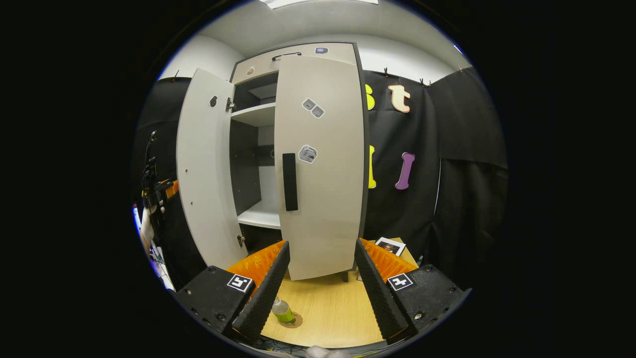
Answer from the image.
[request] Estimate the real-world distance between the point at [394, 257] and the point at [207, 207].
A. 13.4 centimetres B. 26.6 centimetres C. 6.8 centimetres D. 52.6 centimetres
[reply] D
[request] If I'm looking through this camera, how far away is the point at [394, 257]?
A. 10.2 centimetres B. 30.1 centimetres C. 5.9 centimetres D. 17.5 centimetres
[reply] A
[request] Give the 3D distance separating the point at [330, 87] and the point at [388, 93].
A. 85.8 centimetres B. 149.5 centimetres
[reply] A
